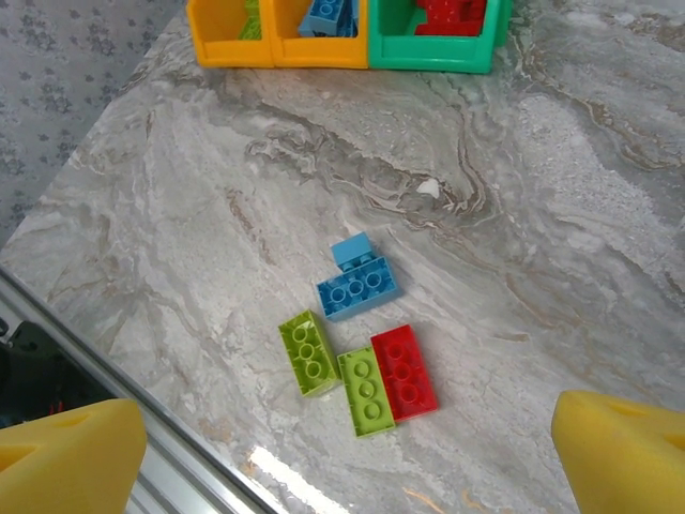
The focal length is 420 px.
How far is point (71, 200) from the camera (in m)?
0.564
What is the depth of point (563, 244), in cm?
32.0
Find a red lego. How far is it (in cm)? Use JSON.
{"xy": [412, 398], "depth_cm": 30.0}
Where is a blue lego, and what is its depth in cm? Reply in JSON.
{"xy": [367, 286], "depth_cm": 34.7}
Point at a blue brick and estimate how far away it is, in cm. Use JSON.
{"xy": [324, 15], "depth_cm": 44.7}
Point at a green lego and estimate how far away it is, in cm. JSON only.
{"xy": [367, 398], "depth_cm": 31.8}
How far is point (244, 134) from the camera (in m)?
0.492
